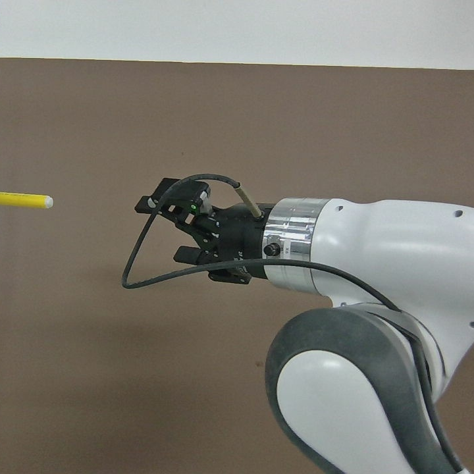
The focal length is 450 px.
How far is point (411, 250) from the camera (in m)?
0.327
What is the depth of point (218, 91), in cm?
93.0
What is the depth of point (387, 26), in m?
0.950
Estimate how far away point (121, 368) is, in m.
0.848
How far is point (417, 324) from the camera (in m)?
0.341
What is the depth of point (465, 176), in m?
0.899
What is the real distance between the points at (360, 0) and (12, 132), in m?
0.782
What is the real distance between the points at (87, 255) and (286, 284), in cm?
54.4
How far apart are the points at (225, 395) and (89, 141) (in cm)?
56.0
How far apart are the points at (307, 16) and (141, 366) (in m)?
0.799
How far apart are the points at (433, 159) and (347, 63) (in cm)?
26.2
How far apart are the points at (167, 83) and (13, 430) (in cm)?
73.3
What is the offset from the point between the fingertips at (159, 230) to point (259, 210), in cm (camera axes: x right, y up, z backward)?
10.1, 1.7, 12.0
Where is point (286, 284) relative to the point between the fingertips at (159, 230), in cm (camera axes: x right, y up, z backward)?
12.2, -5.1, 13.9
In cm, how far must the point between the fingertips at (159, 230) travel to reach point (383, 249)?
27.8
